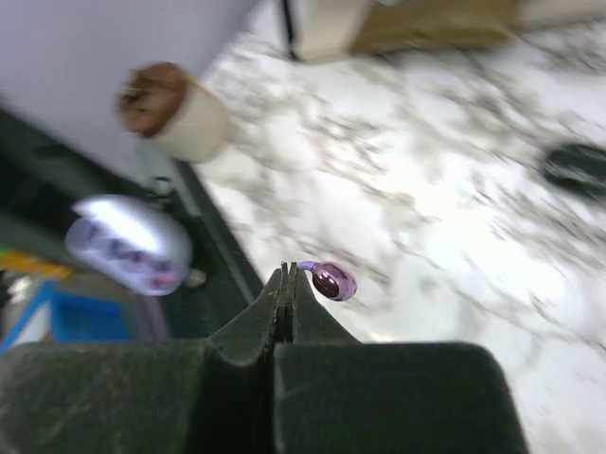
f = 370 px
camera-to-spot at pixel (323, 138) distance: 0.444 m
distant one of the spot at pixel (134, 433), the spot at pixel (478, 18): The spot at pixel (478, 18)
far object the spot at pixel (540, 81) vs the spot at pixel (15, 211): The spot at pixel (540, 81)
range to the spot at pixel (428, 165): 0.361 m
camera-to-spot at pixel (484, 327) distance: 0.295 m
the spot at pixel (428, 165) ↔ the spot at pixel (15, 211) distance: 0.328 m
